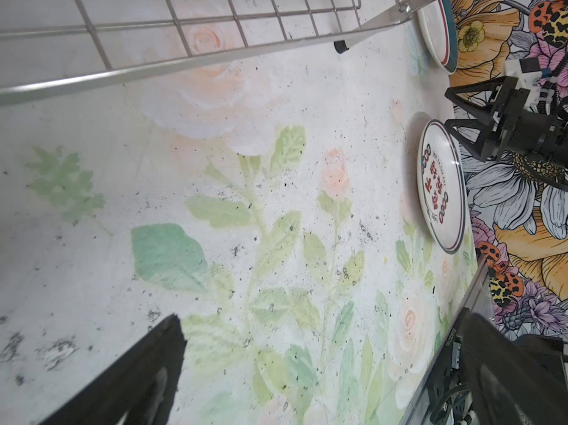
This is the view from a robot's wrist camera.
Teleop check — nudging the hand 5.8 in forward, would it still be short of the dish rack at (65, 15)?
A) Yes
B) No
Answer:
B
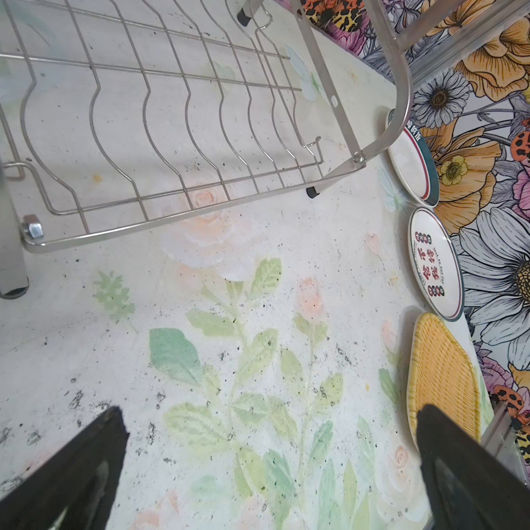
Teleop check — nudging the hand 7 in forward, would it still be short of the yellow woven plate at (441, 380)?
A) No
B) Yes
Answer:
B
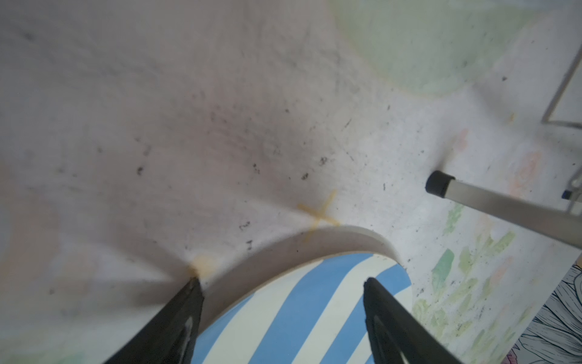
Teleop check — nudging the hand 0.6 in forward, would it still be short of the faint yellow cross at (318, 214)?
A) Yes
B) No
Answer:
A
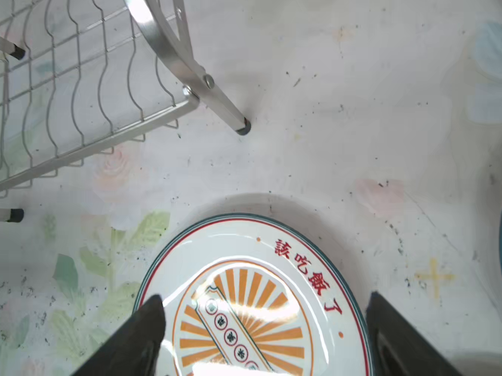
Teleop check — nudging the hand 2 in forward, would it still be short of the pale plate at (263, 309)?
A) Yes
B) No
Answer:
A
